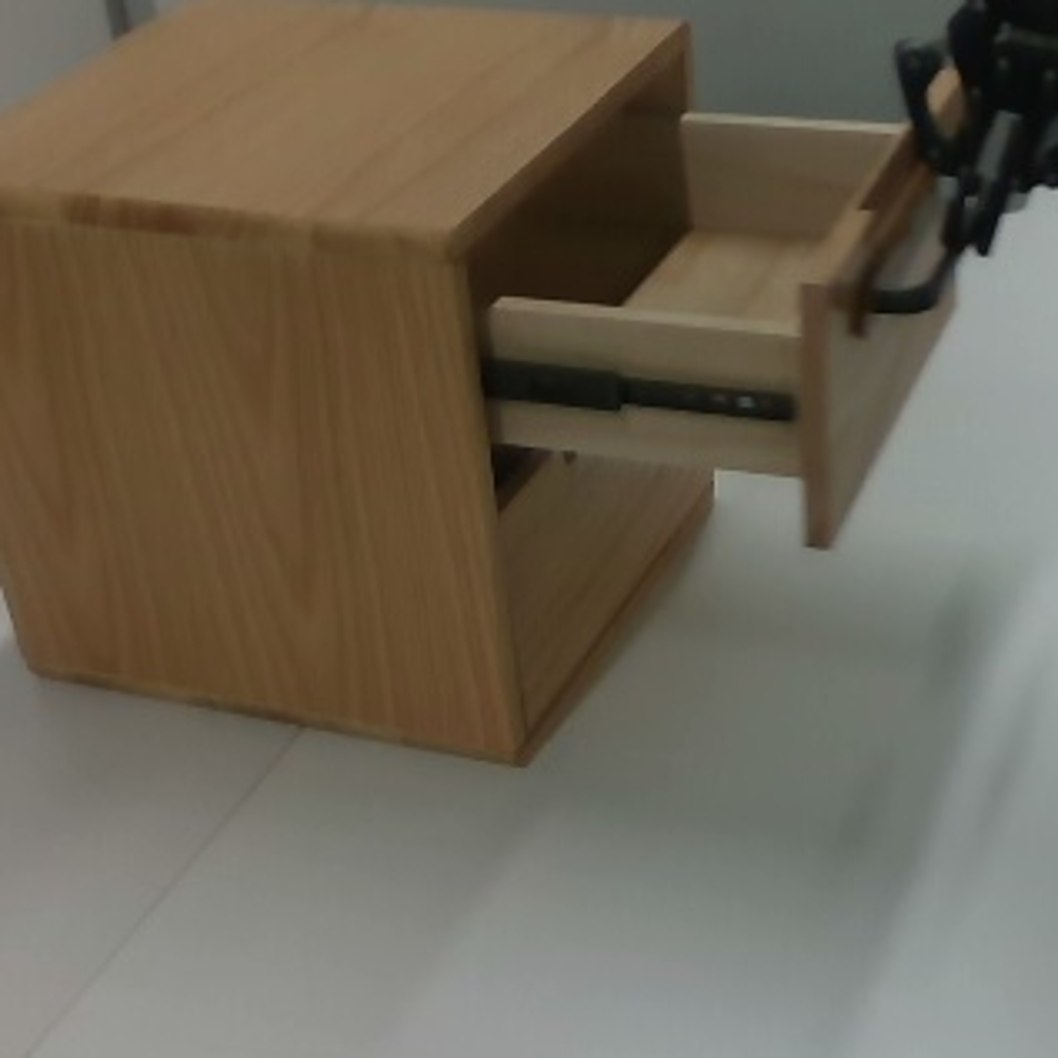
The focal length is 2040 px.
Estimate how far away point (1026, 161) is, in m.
1.076
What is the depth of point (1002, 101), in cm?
106.1
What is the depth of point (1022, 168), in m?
1.078
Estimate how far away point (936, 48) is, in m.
1.053
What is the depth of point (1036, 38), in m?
1.043
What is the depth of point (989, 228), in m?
1.097
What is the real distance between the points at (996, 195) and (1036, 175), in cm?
2.3
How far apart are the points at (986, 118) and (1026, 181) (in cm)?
4.3
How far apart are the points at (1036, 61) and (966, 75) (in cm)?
3.6
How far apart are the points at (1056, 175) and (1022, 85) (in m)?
0.052
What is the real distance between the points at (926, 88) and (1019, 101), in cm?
5.0
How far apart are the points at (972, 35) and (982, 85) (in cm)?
2.5
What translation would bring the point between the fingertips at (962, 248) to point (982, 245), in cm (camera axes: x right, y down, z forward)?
0.9, 0.1, -1.2
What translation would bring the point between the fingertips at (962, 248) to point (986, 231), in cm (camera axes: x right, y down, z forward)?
1.0, -0.5, -1.6
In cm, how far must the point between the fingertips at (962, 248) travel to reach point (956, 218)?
2.4
